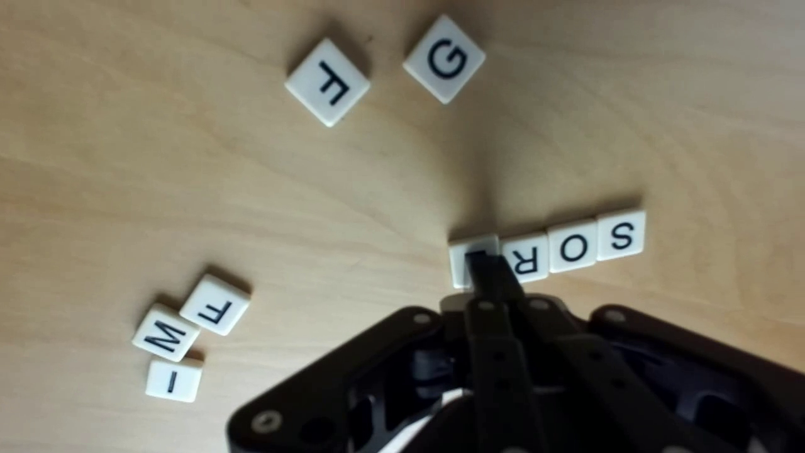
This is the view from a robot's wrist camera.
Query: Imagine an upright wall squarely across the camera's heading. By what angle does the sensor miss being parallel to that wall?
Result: around 64°
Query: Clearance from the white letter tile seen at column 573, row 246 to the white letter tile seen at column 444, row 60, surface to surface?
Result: around 2.4 in
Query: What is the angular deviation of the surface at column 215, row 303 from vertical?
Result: around 85°
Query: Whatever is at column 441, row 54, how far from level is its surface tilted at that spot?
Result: around 1°
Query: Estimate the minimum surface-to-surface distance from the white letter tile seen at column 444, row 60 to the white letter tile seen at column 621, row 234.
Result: around 2.8 in
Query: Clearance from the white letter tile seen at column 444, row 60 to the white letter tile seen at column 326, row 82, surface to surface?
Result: around 0.5 in
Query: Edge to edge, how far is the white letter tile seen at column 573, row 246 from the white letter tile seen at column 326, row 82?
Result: around 3.3 in
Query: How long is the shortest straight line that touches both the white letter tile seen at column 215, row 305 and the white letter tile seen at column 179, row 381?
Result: around 0.7 in
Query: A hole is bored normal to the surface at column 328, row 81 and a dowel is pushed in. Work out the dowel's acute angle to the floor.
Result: around 89°
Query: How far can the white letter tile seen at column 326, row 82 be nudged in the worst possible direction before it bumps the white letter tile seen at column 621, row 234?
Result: around 3.7 in
